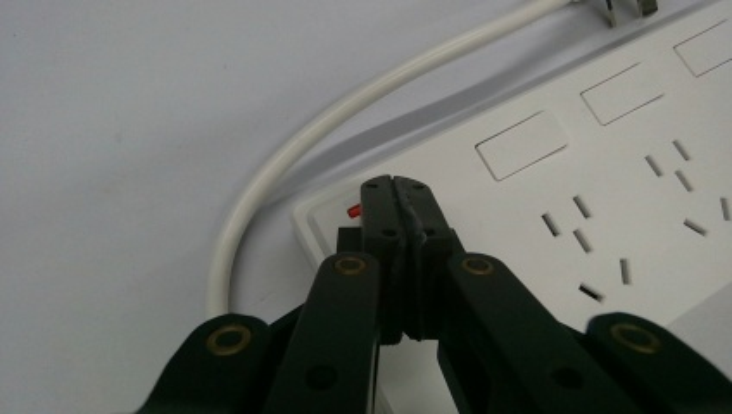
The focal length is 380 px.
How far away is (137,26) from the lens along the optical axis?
0.480ft

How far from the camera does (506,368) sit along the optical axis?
2.06 inches

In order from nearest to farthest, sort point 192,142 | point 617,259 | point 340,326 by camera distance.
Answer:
1. point 340,326
2. point 617,259
3. point 192,142

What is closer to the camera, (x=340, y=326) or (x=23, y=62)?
(x=340, y=326)

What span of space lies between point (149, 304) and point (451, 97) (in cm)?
13.5

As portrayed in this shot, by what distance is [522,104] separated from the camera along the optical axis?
0.407 ft

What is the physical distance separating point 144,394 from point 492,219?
0.122m

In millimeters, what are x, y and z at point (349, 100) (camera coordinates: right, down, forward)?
(-5, -36, 129)

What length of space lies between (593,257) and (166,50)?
0.169 m

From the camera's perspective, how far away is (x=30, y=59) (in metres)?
0.139

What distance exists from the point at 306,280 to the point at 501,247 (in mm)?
65

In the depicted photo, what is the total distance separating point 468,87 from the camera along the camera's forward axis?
153 mm

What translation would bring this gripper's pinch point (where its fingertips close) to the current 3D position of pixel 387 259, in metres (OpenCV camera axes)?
(-0.006, 0.005, -0.034)

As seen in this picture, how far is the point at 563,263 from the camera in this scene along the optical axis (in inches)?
4.44

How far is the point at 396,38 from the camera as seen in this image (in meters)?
0.155

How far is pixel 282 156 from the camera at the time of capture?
126 mm

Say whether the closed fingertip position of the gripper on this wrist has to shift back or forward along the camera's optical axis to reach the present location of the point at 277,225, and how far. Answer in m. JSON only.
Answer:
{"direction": "forward", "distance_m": 0.021}

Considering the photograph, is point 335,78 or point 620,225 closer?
point 620,225

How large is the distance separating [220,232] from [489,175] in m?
0.093

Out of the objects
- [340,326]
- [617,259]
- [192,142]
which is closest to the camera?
[340,326]

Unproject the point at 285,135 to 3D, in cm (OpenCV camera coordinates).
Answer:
(-3.0, -2.7, 14.1)

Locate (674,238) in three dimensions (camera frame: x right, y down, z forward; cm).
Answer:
(9.9, 1.0, 11.8)

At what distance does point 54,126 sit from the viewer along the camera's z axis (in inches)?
5.29

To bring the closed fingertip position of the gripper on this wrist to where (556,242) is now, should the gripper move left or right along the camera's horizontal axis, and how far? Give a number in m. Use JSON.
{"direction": "right", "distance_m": 0.048}

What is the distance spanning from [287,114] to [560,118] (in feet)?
0.318

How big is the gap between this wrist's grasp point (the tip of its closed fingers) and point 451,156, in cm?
2.9
